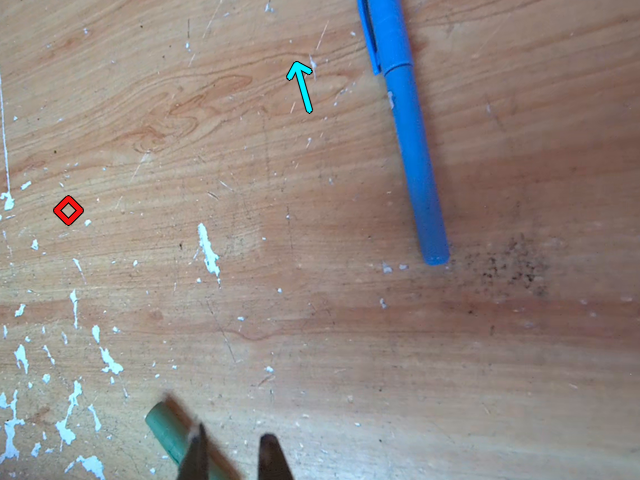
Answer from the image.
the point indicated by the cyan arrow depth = 19.5 centimeters
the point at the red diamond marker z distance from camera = 22.1 centimeters
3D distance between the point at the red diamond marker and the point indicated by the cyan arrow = 17.0 centimeters
